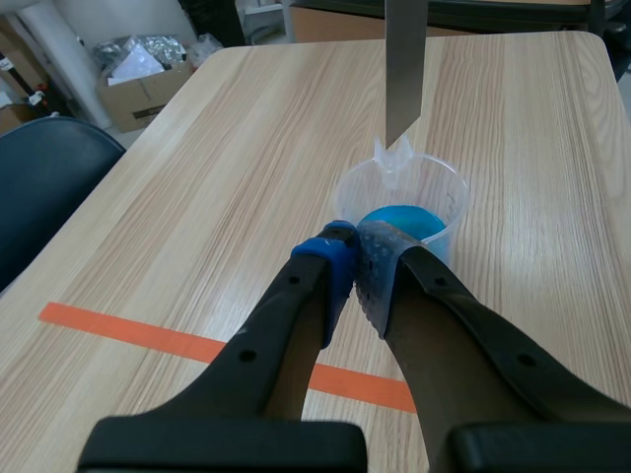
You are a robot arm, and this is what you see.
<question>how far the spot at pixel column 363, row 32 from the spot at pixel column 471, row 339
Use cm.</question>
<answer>96.5 cm</answer>
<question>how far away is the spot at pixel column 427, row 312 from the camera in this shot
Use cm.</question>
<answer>7.7 cm</answer>
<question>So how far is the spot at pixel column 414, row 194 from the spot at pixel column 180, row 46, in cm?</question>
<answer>224.7 cm</answer>
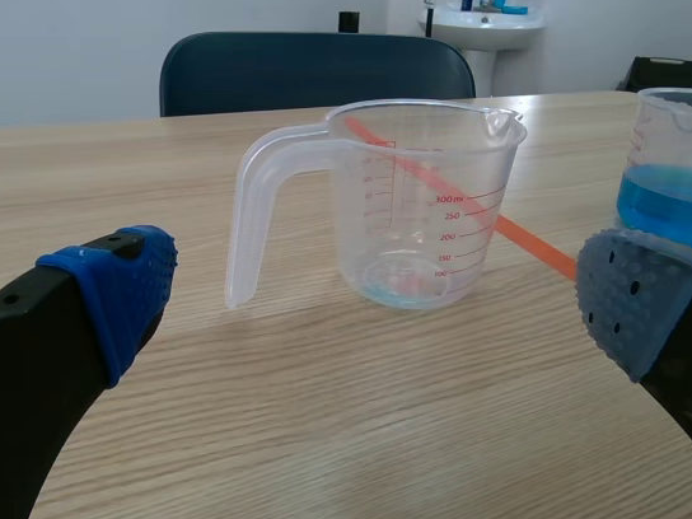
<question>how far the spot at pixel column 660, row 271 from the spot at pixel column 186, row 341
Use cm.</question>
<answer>18.7 cm</answer>
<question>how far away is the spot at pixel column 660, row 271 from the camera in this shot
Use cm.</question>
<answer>8.4 cm</answer>
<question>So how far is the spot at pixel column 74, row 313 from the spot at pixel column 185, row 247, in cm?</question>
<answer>21.9 cm</answer>
